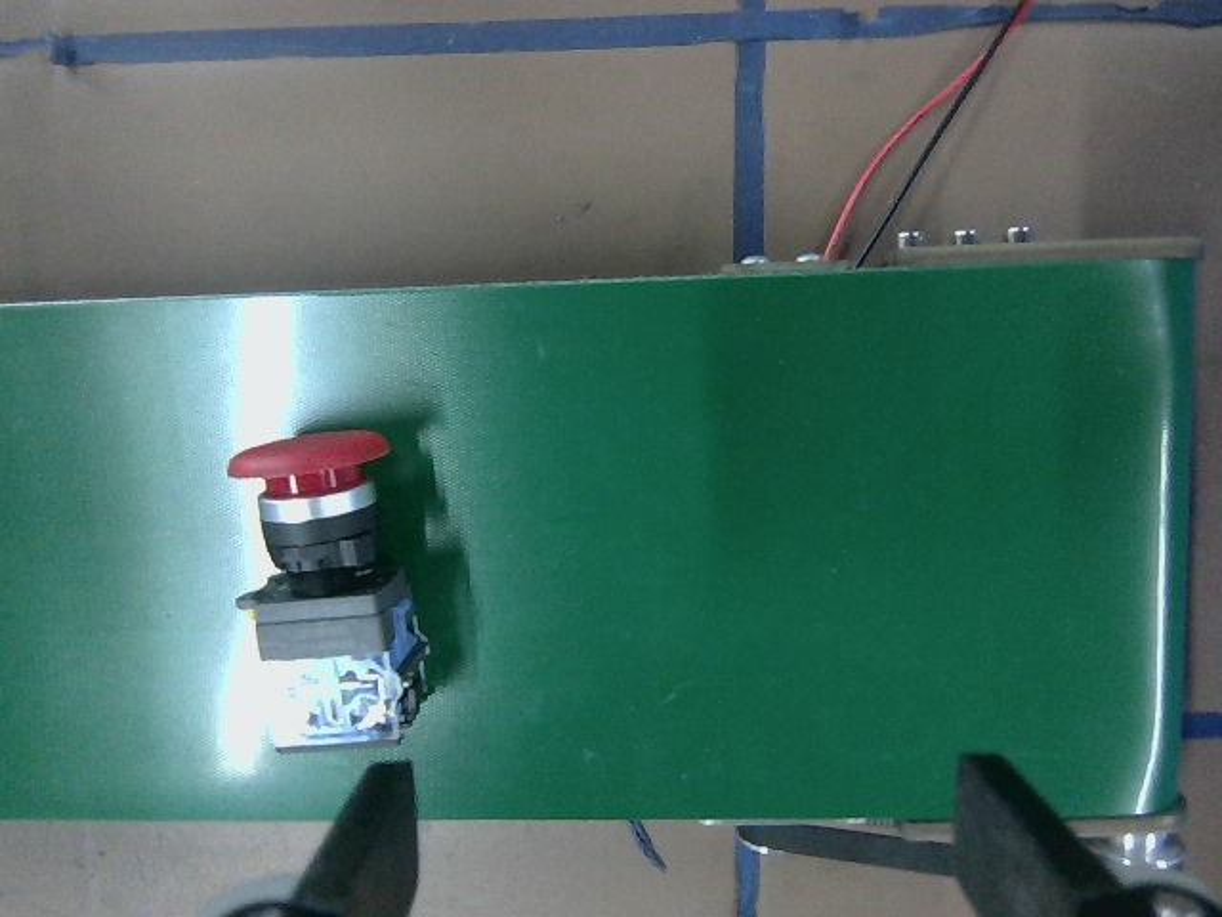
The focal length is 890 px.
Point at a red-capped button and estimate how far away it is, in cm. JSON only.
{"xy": [316, 463], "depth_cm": 22.7}
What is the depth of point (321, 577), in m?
0.230
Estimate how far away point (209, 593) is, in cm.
25.2
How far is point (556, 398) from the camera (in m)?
0.241
